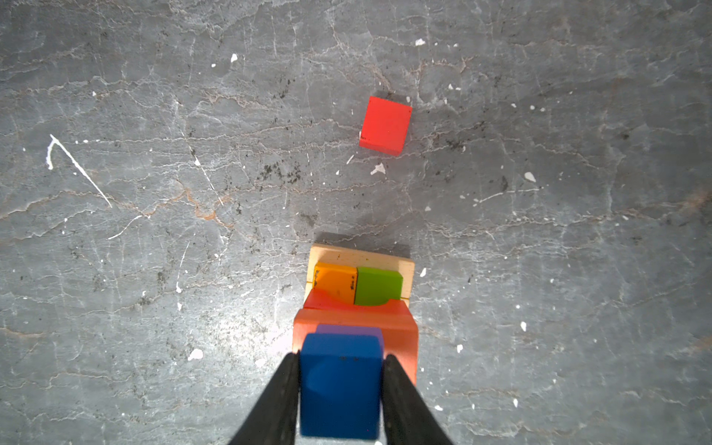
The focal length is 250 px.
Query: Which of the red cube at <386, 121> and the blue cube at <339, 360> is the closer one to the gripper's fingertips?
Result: The blue cube.
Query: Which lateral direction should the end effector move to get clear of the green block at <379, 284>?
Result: Left.
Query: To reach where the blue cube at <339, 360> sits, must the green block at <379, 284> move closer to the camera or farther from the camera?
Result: Closer.
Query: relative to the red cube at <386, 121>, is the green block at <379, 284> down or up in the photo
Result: Down.
